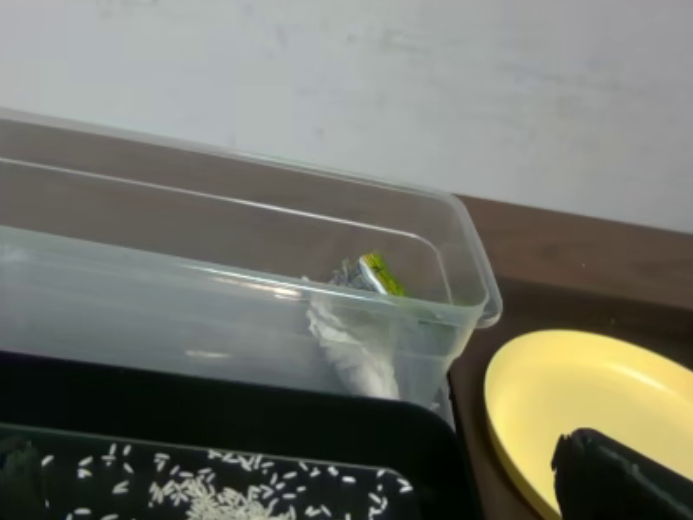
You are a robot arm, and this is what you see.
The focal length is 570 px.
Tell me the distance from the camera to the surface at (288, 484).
Its depth is about 27.5 centimeters.

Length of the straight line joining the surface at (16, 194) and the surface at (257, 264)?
I'd say 16.7 centimeters.

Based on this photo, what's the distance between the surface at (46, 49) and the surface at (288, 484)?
I get 48.3 centimeters.

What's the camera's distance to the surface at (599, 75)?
57.5 centimeters from the camera.

